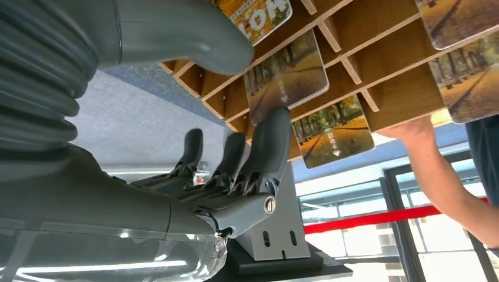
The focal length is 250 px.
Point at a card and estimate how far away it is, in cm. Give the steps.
Position in the image: (331, 131)
Edge pixels: (298, 143), (366, 121)
Apparent size = √((366 − 298)² + (143 − 121)²) = 71 px
True size ≈ 4.9 cm
Depth = focal length × true size ÷ apparent size = 250 × 4.9 ÷ 71 = 17.3 cm
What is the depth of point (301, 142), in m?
0.187
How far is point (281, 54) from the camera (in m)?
0.140
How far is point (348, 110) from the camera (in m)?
0.166
